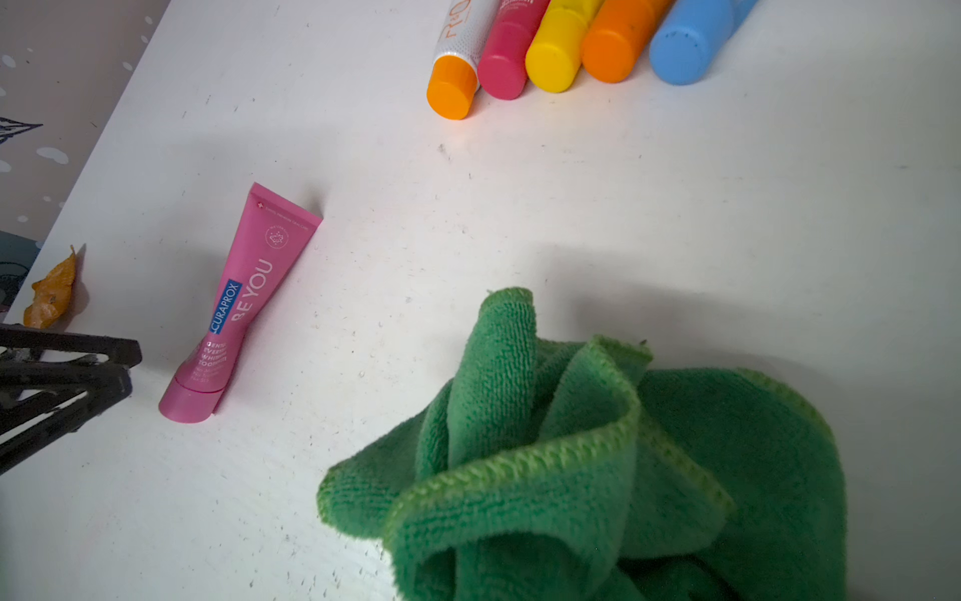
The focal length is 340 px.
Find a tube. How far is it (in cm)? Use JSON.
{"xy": [275, 230], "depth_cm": 19.3}
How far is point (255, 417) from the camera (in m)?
0.202
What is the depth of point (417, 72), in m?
0.196
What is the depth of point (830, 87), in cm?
12.2
